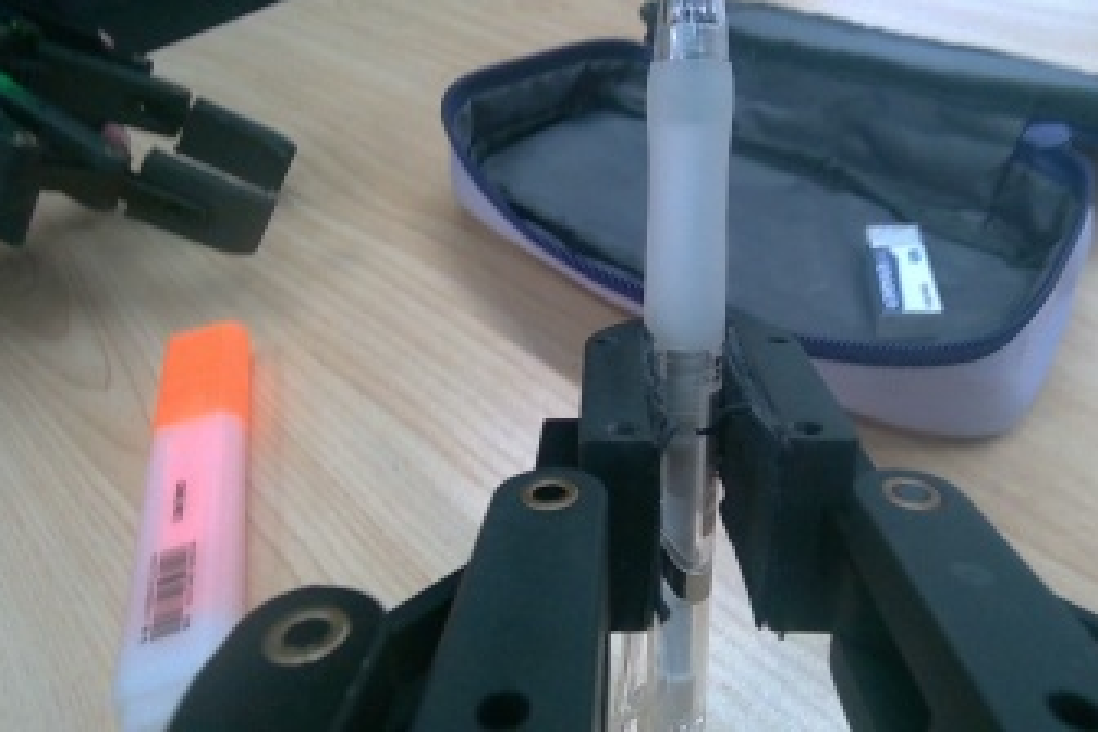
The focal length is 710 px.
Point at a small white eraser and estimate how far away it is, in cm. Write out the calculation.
Position in the image: (903, 269)
Edge pixels: (870, 286), (934, 274)
Span in pixels = √((934 - 870)² + (286 - 274)²) = 65 px
Physical span ≈ 2.0 cm
Depth = focal length × physical span / span in pixels = 710 × 2.0 / 65 = 21.8 cm
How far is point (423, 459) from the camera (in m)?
0.21
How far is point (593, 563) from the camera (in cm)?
6.1
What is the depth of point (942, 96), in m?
0.25
